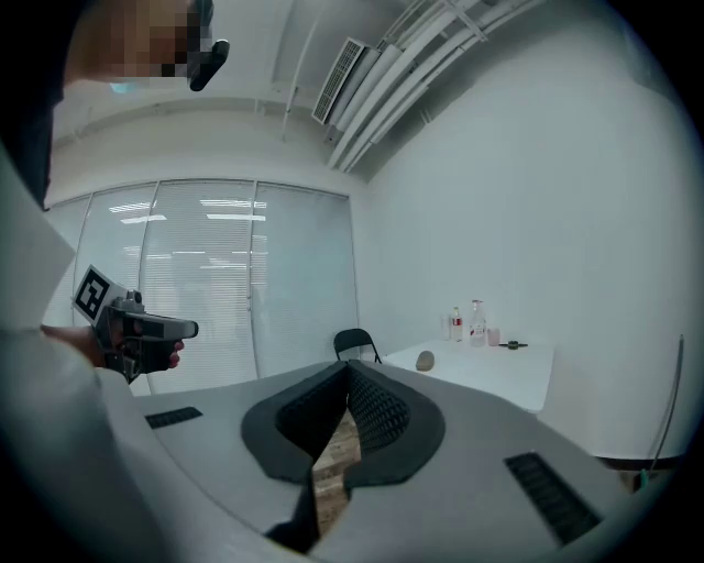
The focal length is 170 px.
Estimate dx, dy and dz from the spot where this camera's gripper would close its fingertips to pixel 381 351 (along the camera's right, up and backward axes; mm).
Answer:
(358, -793, -1734)

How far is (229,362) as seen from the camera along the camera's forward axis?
118.6 cm

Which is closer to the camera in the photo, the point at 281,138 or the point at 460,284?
the point at 460,284

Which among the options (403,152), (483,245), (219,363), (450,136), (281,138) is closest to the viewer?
(483,245)

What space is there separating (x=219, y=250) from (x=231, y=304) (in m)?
0.505

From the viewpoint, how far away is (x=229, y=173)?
4.464 feet

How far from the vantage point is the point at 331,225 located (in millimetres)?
1823

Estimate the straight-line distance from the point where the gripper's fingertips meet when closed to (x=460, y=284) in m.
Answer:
1.228

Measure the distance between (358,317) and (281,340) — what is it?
0.835 metres

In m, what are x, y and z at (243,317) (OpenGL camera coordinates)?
(-0.951, -0.337, -1.307)

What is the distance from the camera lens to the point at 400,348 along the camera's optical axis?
1574 millimetres

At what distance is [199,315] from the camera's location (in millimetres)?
1132

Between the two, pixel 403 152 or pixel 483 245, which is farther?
pixel 403 152

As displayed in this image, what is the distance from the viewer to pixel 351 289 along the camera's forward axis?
5.985ft

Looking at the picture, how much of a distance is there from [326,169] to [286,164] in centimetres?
49.8

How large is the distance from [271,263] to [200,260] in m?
0.660

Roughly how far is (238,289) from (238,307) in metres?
0.156

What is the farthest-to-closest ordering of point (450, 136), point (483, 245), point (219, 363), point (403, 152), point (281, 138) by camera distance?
point (281, 138) > point (403, 152) > point (219, 363) > point (450, 136) > point (483, 245)

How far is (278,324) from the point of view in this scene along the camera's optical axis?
144.0cm

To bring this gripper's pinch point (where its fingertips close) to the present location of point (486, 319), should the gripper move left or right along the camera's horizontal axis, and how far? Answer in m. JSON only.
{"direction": "right", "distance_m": 0.872}

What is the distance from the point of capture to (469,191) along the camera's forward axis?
0.952m

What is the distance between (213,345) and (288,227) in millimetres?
1327

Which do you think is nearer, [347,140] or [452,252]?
[452,252]

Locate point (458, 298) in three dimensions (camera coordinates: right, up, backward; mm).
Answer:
(766, -139, -1069)

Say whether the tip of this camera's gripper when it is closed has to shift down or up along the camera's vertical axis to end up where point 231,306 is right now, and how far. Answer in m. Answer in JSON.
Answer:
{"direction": "down", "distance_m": 0.185}

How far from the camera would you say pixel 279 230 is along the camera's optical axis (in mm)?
1559

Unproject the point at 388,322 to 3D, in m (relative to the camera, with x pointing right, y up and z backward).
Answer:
(0.412, -0.477, -1.760)
